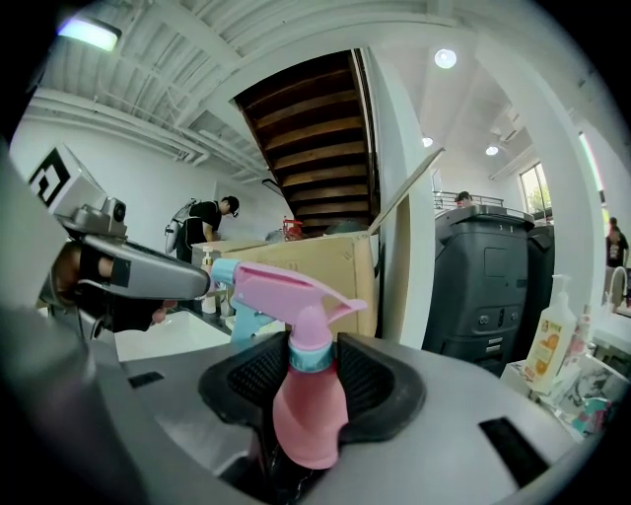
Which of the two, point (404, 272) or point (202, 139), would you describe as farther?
point (202, 139)

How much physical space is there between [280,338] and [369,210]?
214.1cm

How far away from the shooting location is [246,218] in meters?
2.865

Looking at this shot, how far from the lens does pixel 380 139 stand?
1.260 metres

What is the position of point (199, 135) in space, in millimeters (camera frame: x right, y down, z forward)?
(-1453, -1506, 1265)

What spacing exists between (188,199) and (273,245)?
2.381 metres

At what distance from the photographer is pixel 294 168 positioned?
1692 millimetres

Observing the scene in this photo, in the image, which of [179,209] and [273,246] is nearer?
[273,246]

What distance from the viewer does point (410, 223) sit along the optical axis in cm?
46.7

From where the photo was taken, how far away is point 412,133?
1.470 ft

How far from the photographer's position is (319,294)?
8.6cm

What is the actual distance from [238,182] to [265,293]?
3190 millimetres

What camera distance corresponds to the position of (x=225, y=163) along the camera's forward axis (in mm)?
2177

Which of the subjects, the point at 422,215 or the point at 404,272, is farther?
the point at 404,272

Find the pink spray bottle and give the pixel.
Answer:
(311,415)

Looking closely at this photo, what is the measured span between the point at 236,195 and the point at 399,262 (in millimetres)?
2957

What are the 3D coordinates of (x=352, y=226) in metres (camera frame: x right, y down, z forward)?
(0.299, -0.242, 1.185)

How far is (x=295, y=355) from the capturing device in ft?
0.285
